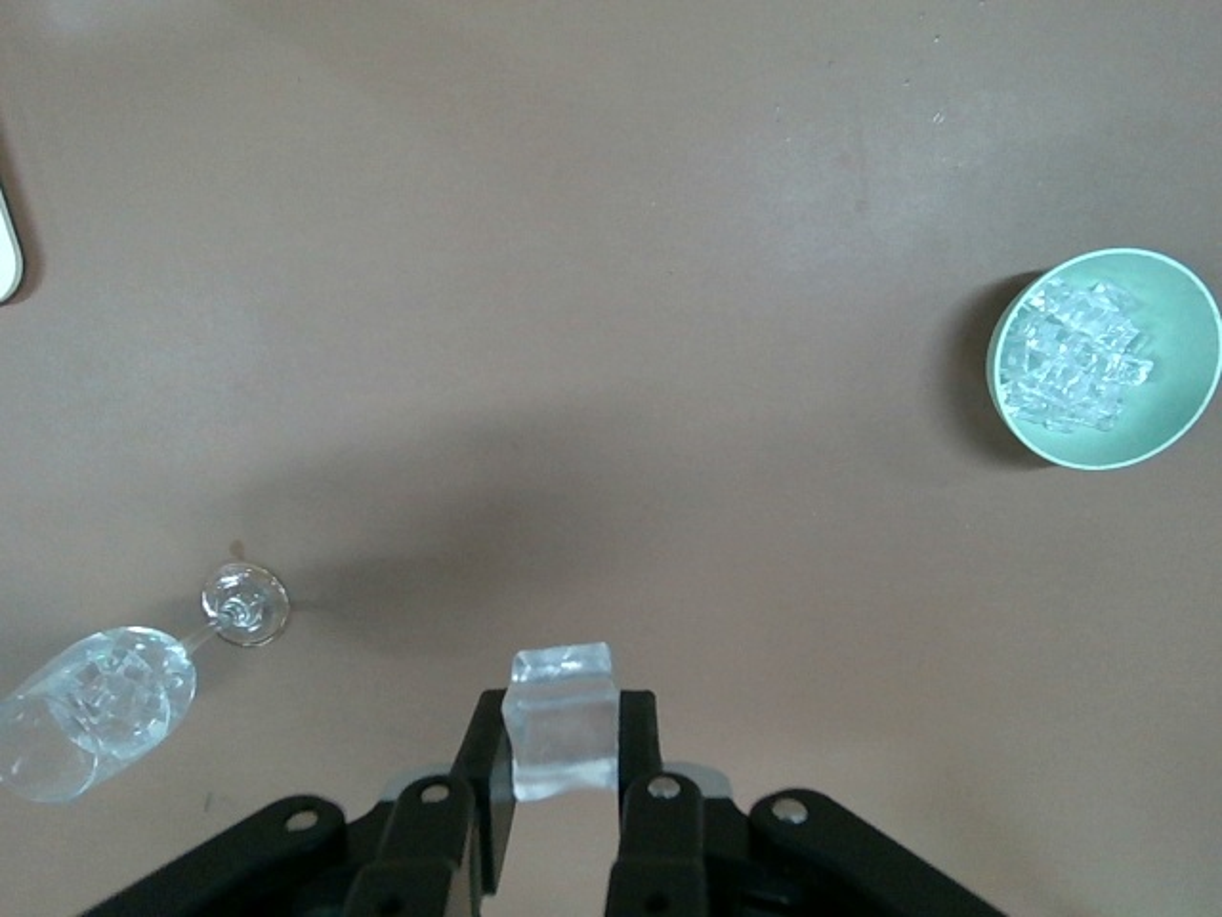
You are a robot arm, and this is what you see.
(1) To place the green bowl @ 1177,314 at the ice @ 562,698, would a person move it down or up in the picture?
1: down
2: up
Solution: 1
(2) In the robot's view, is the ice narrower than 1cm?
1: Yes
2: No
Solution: 2
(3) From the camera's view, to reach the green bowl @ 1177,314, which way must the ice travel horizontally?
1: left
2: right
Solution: 2
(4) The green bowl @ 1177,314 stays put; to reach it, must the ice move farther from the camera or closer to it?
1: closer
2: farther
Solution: 2
